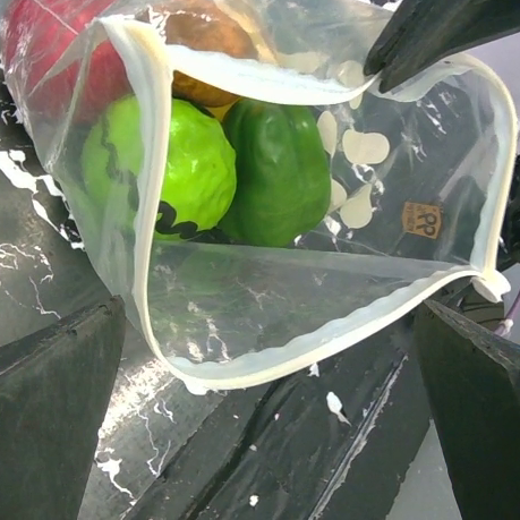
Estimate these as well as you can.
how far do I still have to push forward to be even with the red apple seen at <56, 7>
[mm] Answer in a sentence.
The approach depth from the fingertips to the red apple seen at <56, 7> is about 139 mm.
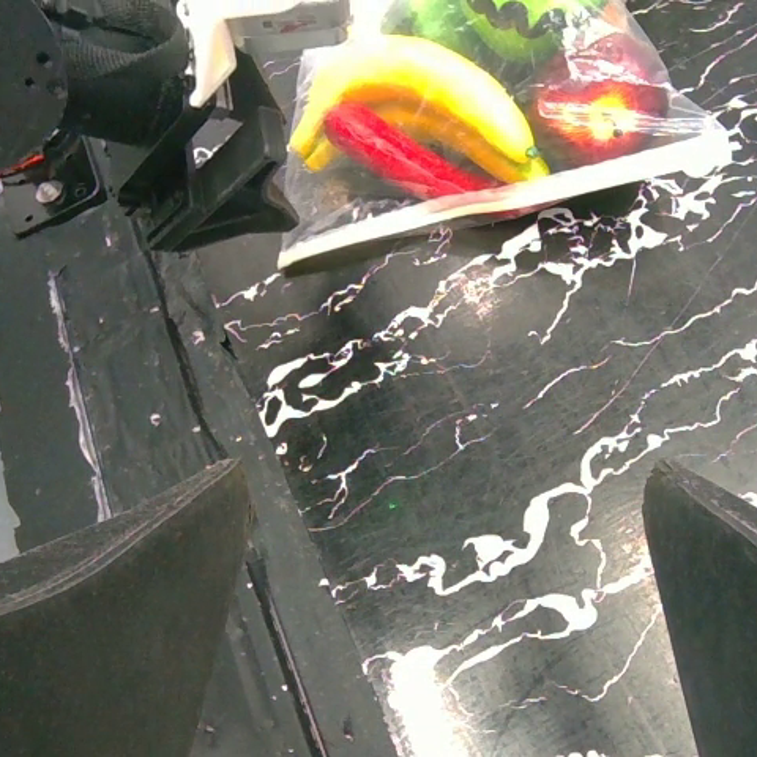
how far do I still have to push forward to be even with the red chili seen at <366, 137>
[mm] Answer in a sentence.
The approach depth from the fingertips to the red chili seen at <366, 137> is about 290 mm.
